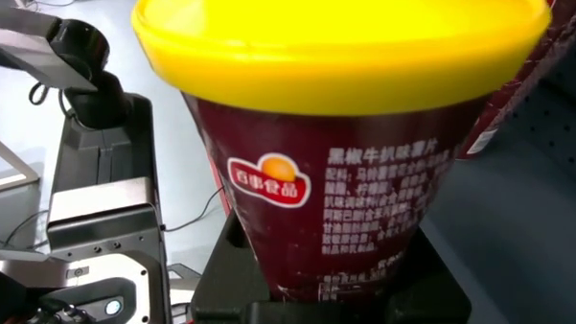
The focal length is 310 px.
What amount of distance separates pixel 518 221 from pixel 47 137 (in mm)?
1902

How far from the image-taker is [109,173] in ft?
1.611

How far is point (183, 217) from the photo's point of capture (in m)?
1.234

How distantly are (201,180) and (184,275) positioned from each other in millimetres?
432

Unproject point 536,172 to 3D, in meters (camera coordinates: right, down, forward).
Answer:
(0.252, 0.010, 0.320)

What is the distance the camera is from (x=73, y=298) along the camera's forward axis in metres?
0.384

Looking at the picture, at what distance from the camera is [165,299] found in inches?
15.99

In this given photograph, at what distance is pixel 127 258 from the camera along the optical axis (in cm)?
42.2

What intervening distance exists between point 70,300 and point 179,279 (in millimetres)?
652

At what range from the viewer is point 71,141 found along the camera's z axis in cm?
52.5

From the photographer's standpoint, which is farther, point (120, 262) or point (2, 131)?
point (2, 131)

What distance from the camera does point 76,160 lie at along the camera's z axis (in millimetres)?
503

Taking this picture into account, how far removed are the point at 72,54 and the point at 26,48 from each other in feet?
0.173

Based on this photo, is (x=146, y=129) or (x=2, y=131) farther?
(x=2, y=131)

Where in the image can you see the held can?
(334, 184)

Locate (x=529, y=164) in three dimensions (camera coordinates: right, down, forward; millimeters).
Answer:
(249, 2, 325)

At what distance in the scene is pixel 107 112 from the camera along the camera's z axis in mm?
523

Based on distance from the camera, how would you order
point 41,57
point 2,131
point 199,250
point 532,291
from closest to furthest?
1. point 532,291
2. point 41,57
3. point 199,250
4. point 2,131
